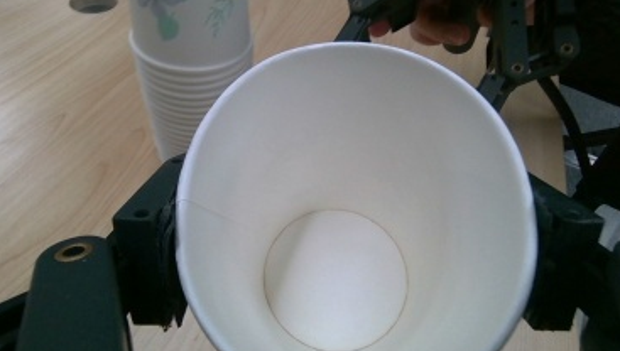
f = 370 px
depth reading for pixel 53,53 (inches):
13.2
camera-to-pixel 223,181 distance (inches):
3.3
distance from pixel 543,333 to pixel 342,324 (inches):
8.2
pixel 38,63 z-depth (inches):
12.7
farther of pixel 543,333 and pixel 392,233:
pixel 543,333
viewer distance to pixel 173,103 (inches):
8.5
